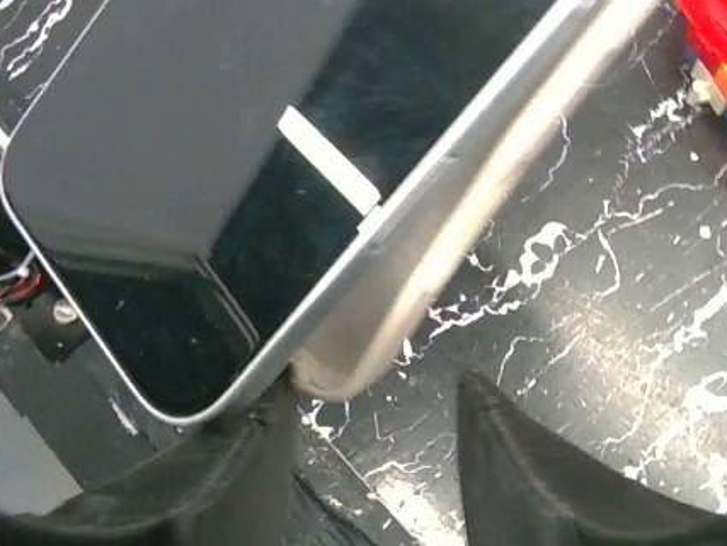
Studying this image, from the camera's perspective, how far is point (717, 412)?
1.226 ft

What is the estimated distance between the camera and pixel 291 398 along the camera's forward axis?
0.432ft

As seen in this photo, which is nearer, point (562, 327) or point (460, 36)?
point (460, 36)

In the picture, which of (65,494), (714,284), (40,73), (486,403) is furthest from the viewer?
(40,73)

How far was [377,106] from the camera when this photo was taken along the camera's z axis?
0.100 meters

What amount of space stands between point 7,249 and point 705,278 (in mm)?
459

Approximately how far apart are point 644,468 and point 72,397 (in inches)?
15.06

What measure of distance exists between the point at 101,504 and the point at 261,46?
2.97 inches

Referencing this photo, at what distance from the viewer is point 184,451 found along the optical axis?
96 millimetres

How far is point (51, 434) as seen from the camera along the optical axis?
472 mm

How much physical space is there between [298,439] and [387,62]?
36.4cm

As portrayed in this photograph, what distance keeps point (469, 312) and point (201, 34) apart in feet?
1.059

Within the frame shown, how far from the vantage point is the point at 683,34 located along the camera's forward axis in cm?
42.6

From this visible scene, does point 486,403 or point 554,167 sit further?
point 554,167

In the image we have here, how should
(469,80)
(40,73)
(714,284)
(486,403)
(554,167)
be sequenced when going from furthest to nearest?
(40,73), (554,167), (714,284), (486,403), (469,80)

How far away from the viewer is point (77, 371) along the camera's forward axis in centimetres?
47.8

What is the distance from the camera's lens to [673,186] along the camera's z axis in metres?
0.407

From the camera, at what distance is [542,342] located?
406mm

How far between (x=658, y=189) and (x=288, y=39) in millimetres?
357

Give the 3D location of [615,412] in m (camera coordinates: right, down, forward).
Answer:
(0.149, 0.083, 0.387)

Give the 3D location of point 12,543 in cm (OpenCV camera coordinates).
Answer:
(-2.1, 1.6, 3.9)

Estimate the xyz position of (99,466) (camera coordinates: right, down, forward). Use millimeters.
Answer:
(-181, 133, 458)

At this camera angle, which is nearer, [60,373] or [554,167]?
[554,167]
